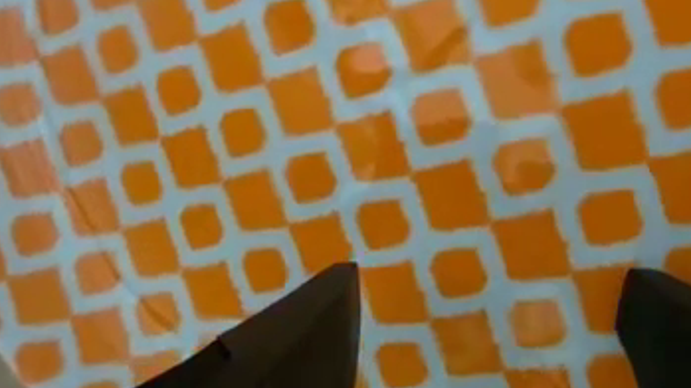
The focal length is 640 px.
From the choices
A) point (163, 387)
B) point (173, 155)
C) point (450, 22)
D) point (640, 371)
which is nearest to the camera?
point (163, 387)

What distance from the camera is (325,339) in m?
0.086

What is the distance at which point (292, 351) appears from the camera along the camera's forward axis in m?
0.075

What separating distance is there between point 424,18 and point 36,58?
0.098m

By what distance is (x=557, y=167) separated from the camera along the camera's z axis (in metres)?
0.110

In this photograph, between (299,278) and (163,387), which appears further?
(299,278)

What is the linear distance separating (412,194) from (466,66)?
27 mm

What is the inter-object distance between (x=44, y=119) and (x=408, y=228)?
0.315ft

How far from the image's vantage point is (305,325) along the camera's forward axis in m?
0.081

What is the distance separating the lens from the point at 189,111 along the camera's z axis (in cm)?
14.8

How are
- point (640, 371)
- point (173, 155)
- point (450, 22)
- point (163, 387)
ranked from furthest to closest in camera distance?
point (173, 155) > point (450, 22) > point (640, 371) > point (163, 387)

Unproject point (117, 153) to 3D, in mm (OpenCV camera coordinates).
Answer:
(-53, -10, 157)

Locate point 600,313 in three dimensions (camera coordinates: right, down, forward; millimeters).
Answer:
(45, 21, 108)

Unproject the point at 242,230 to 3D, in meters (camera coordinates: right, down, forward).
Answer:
(-0.022, 0.008, 0.146)

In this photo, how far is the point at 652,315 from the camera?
0.289ft

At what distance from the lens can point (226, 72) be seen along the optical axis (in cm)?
14.3

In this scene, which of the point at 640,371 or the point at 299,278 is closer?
the point at 640,371

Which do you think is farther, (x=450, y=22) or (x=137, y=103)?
(x=137, y=103)

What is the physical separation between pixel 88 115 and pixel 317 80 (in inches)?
2.40

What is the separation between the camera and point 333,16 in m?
0.130

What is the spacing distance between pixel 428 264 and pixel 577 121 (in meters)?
0.039

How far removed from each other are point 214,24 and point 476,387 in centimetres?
9.3

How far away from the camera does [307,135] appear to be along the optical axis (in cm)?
13.6
